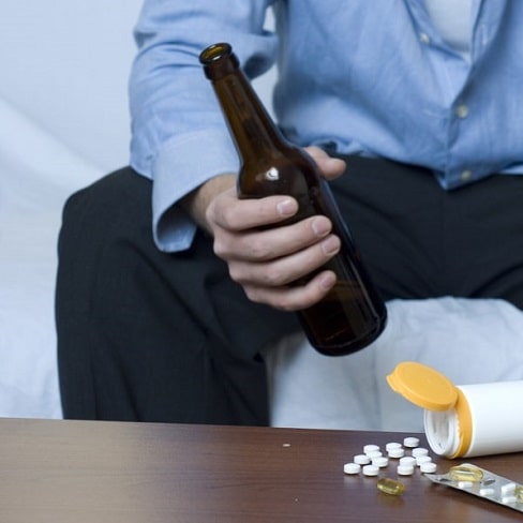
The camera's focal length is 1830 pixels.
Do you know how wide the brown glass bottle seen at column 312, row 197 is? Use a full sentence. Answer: The physical width of the brown glass bottle seen at column 312, row 197 comes out to 6.4 cm.
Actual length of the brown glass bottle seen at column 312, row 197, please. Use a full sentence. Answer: The actual length of the brown glass bottle seen at column 312, row 197 is close to 24.3 cm.
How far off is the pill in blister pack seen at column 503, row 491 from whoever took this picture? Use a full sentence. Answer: From the viewpoint of this photo, the pill in blister pack seen at column 503, row 491 is 103.4 cm away.
